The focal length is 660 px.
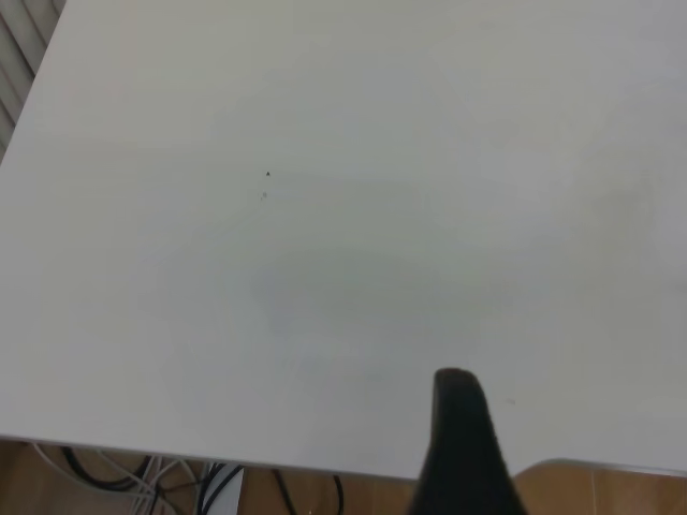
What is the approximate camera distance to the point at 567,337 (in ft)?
1.633

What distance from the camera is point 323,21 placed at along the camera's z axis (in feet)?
2.057

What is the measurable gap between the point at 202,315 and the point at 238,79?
22.8cm

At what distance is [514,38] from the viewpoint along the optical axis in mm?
623

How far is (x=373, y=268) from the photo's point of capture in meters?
0.519

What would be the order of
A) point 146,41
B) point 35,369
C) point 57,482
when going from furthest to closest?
1. point 57,482
2. point 146,41
3. point 35,369

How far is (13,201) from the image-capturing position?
0.539 m

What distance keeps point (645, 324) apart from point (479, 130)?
0.211m

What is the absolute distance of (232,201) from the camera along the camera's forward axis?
0.542 meters

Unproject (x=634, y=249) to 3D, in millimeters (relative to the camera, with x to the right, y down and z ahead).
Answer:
(227, -13, 530)

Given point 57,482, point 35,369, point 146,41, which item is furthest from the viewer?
point 57,482

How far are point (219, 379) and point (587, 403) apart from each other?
26.6cm

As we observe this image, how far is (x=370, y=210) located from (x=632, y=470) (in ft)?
0.893

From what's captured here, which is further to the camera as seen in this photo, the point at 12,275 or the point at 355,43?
the point at 355,43

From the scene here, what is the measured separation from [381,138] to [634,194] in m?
0.217

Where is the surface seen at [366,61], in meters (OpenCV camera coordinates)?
(0.014, -0.188, 0.608)

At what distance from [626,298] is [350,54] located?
0.323 m

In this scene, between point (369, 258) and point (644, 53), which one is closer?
point (369, 258)

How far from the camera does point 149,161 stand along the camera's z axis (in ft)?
1.828

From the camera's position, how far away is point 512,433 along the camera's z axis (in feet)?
1.531

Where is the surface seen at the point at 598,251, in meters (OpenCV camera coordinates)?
(0.198, -0.011, 0.529)

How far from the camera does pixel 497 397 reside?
1.566 ft
